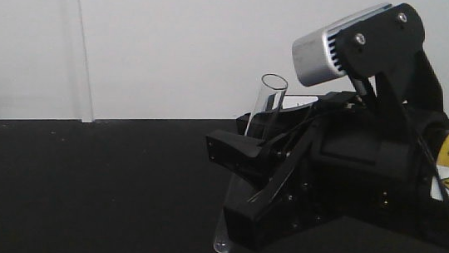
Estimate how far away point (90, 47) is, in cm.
92.5
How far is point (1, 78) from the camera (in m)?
0.976
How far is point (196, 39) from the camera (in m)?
0.925
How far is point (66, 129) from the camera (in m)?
0.969
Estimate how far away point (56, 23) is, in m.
0.909
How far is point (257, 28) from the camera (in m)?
0.908
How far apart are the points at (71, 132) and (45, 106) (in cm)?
11.0
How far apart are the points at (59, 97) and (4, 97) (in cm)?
13.6
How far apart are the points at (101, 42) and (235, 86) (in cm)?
32.9
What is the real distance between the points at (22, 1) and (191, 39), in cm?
38.1
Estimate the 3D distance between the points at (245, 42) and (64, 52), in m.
0.414
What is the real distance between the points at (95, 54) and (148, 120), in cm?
20.5
